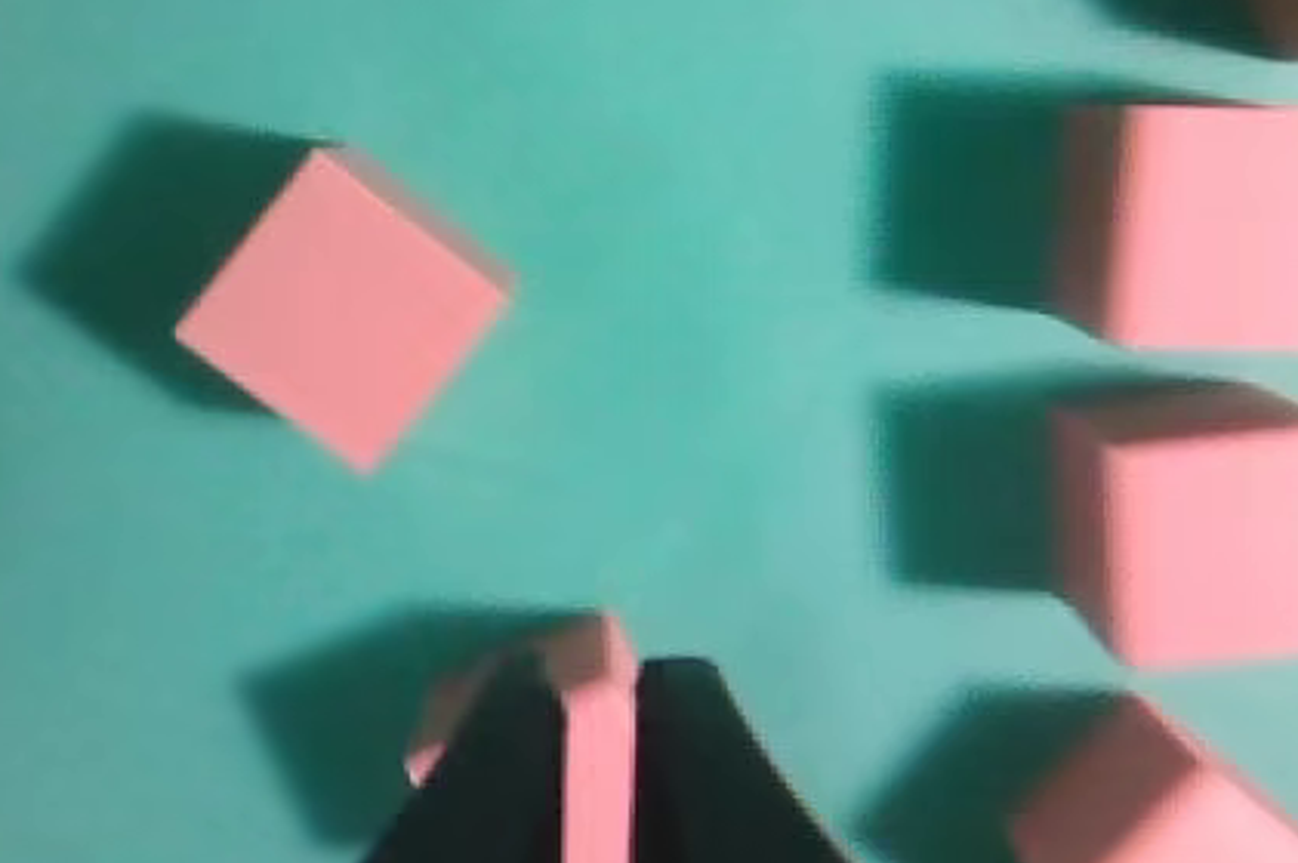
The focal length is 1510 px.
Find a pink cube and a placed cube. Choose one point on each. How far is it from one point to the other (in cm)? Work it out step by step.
Pink cube: pixel (353, 300), depth ~ 19.5 cm
Placed cube: pixel (1222, 223), depth ~ 18.8 cm
Offset across the image ~ 10.9 cm
Depth offset = 19.5 - 18.8 = 0.7 cm
Distance = sqrt(offset across the image**2 + depth offset**2) = sqrt(10.9**2 + 0.7**2) = 10.9 cm
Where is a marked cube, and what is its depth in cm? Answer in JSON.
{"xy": [590, 664], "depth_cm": 21.2}
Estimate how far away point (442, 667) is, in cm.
23.0
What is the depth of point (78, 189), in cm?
21.7
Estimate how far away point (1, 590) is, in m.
0.23
